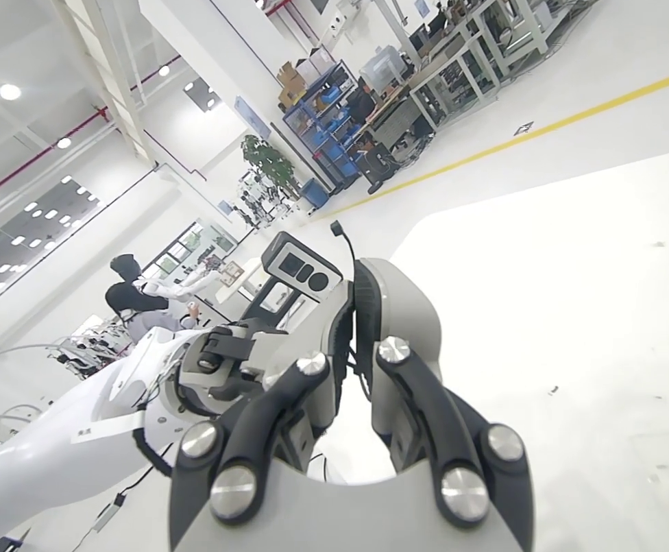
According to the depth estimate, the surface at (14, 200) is 572.5 cm from the camera.
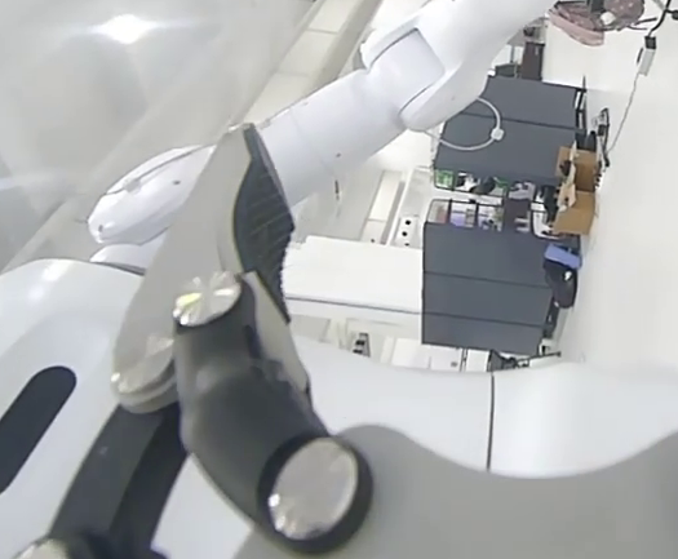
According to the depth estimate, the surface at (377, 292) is 620.1 cm from the camera.
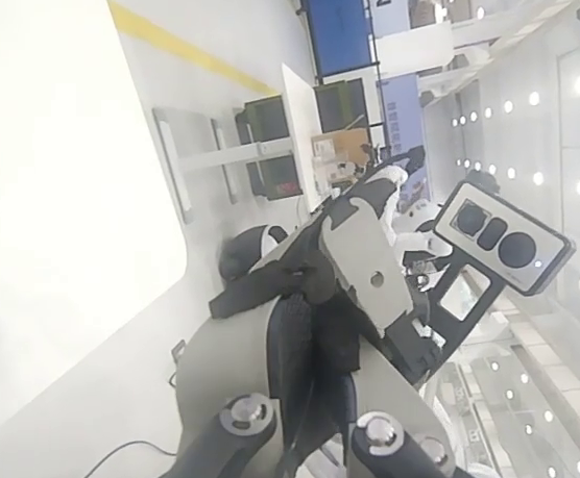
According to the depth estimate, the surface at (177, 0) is 267.2 cm from the camera.
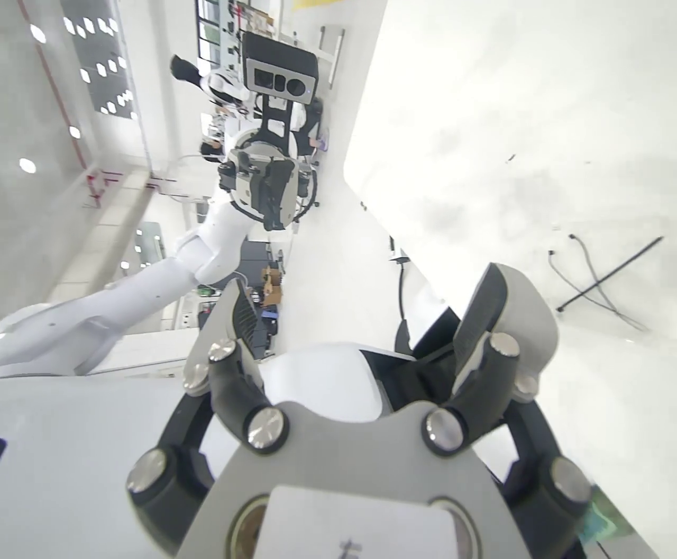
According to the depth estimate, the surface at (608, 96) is 21.1 cm from the camera.
